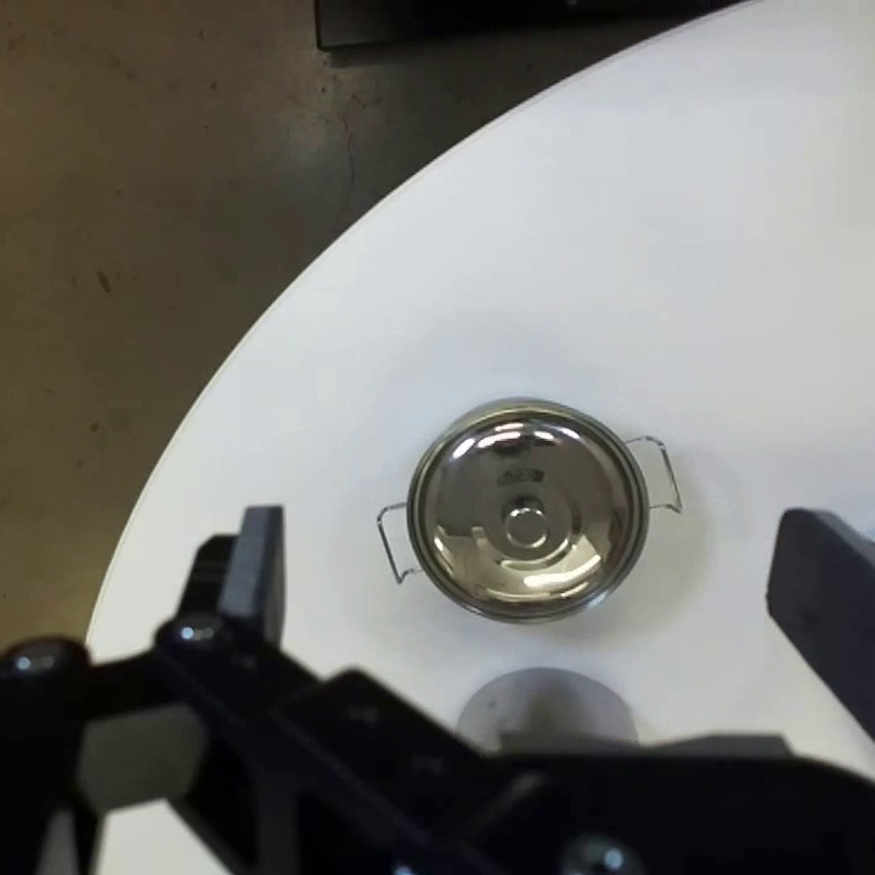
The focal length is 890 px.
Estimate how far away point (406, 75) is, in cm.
118.3
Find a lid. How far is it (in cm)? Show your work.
Pixel: (526, 486)
Edge pixels: (422, 459), (633, 564)
Apparent size = √((633 - 422)² + (564 - 459)²) = 236 px
True size ≈ 9.2 cm
Depth = focal length × true size / apparent size = 890 × 9.2 / 236 = 34.7 cm
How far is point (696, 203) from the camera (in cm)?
35.7
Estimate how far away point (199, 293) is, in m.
1.299
